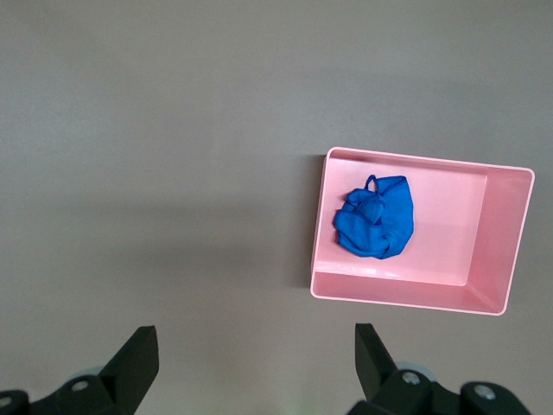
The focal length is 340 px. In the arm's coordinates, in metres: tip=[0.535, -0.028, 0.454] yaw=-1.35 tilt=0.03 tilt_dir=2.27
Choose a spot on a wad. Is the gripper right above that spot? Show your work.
Wad: at (377, 216)
Where the gripper would land: (276, 208)
Gap right in the picture ~ 0.172 m
Gap up in the picture ~ -0.008 m
Picture right, in the arm's axes = (cos(yaw), sin(yaw)) = (cos(-1.35), sin(-1.35)) = (0.219, -0.976)
Picture up, in the arm's axes = (-sin(yaw), cos(yaw)) = (0.976, 0.219)
Move = gap right * picture right + gap up * picture up = 0.172 * (0.219, -0.976) + (-0.008) * (0.976, 0.219) = (0.030, -0.170) m
Goal = tip + move = (0.535, -0.028) + (0.030, -0.170) = (0.565, -0.198) m
Distance to move = sqrt(0.030**2 + (-0.170)**2) = 0.173 m
Lined up (within 0.02 m)? 0.173 >= 0.02, so no
